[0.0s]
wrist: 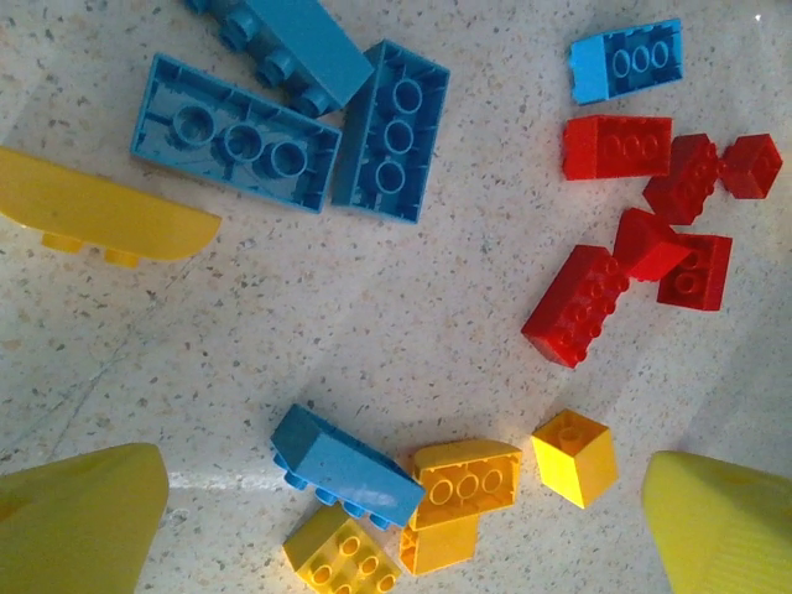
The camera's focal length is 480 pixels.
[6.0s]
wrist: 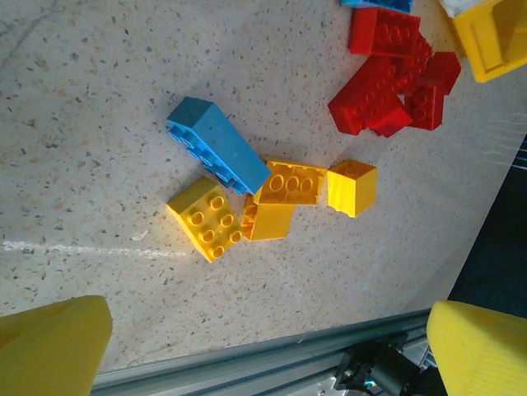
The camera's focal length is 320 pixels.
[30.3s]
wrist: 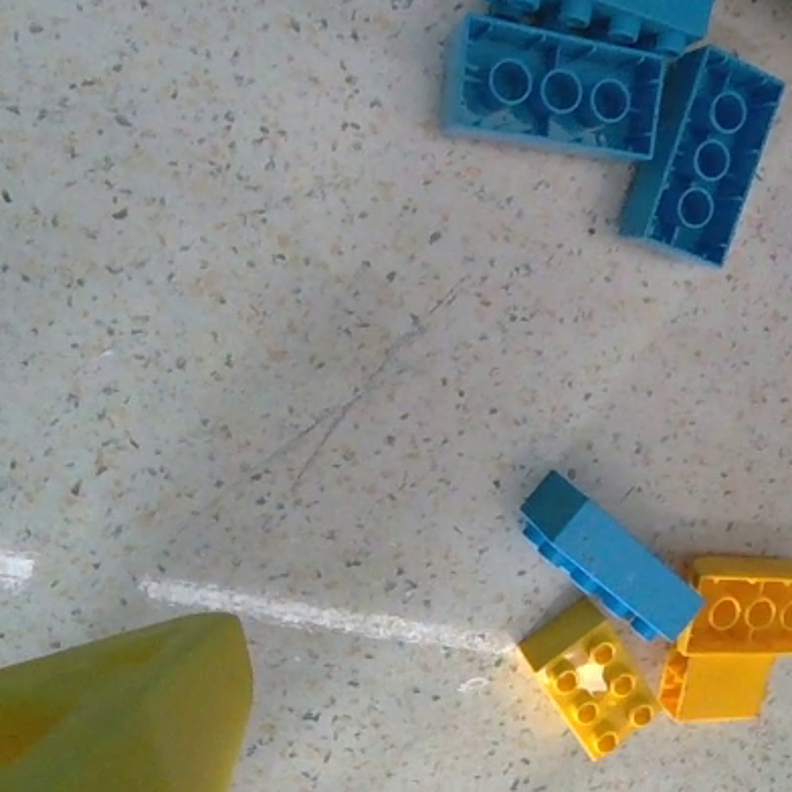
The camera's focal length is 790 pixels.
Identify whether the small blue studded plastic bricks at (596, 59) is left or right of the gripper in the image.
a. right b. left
a
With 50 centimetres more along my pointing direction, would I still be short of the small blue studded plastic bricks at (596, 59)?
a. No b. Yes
a
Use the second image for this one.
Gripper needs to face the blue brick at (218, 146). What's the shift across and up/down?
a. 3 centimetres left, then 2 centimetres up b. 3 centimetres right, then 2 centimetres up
a
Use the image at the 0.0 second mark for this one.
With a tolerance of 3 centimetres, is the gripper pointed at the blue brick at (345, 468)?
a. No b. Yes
a
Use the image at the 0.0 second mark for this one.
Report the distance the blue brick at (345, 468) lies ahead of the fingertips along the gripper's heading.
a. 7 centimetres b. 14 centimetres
a
